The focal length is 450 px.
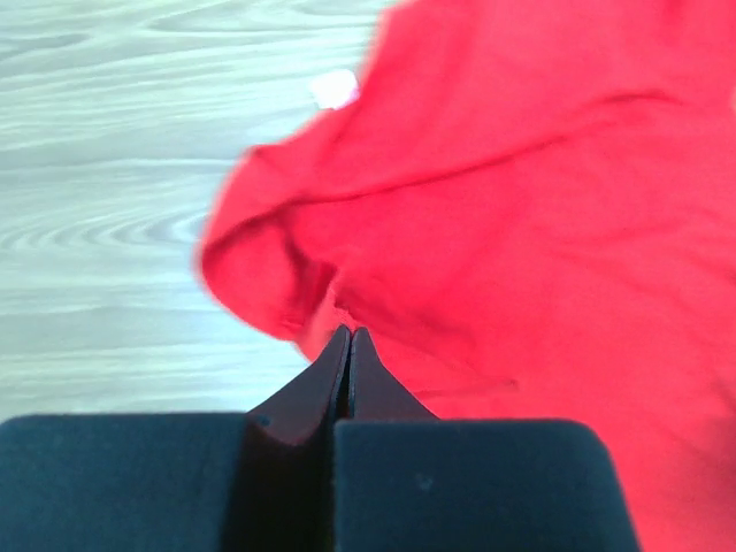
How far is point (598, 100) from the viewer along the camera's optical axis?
0.34 meters

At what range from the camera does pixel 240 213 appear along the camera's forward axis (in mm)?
329

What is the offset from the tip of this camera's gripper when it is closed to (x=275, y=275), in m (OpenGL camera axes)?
(-0.066, 0.023, -0.190)

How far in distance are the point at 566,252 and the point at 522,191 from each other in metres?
0.06

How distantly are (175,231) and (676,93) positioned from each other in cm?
39.7

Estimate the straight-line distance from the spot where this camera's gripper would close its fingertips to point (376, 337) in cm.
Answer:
18.8

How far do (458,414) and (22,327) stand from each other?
0.35m

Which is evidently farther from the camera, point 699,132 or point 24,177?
point 24,177

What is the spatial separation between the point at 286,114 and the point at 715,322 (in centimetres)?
35.8

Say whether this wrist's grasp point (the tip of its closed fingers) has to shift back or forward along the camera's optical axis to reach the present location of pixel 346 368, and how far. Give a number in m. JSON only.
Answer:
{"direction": "back", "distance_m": 0.041}

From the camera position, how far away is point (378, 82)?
1.119 feet

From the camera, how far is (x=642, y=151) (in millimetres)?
334

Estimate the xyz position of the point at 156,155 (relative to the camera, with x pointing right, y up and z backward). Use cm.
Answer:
(-17.0, 10.0, -35.5)

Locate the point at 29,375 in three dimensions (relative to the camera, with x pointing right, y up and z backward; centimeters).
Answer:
(-27.5, -7.5, -35.8)

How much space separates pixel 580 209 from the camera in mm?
336

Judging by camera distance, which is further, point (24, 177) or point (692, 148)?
point (24, 177)

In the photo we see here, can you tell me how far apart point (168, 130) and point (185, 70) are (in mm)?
50

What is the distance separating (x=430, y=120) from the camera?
0.34 metres

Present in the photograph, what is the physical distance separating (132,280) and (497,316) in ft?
0.93

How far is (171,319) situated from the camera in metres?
0.35

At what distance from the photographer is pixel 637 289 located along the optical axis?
332 mm

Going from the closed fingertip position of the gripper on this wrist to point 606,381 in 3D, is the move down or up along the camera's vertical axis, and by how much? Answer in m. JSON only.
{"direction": "down", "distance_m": 0.055}

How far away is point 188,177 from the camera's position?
35.4 centimetres

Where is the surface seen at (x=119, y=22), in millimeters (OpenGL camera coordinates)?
(-204, 209, -360)
